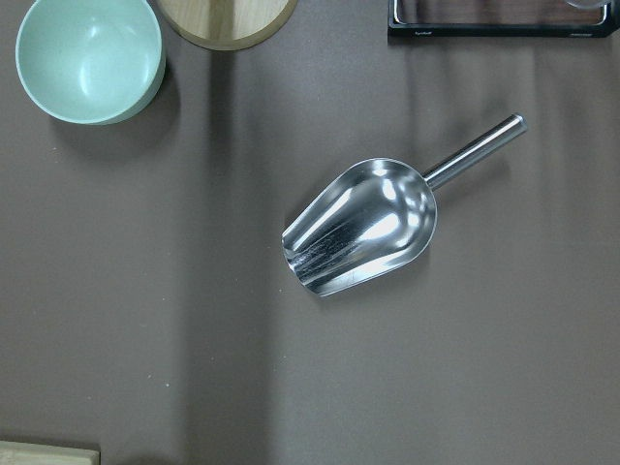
[request] Give me the range from the camera to the point at [589, 124]. Answer in centimeters. No need to be exact. Reply in plain English.
[reply] From where the picture was taken, the point at [589, 124] is about 42 cm away.
[request] I want to know how far the point at [219, 152] is from the camera. Answer in centimeters. No need to be exact. Reply in plain English.
[reply] The distance from the camera to the point at [219, 152] is 44 cm.
[request] Could you work out the distance between the point at [219, 152] and the point at [171, 169], in centimeters? No need to be exact. Reply in plain English.
[reply] Going straight from the point at [219, 152] to the point at [171, 169] covers 5 cm.
[request] How far off is the point at [55, 414] from whoever took this picture, in centimeters? No need to be exact. Reply in plain English.
[reply] The point at [55, 414] appears at a camera distance of 44 cm.
[request] distance the point at [55, 414] and the point at [507, 81]
Answer in centimeters. No need to be exact. Reply in plain English.
[reply] Straight-line distance, the point at [55, 414] to the point at [507, 81]: 55 cm.
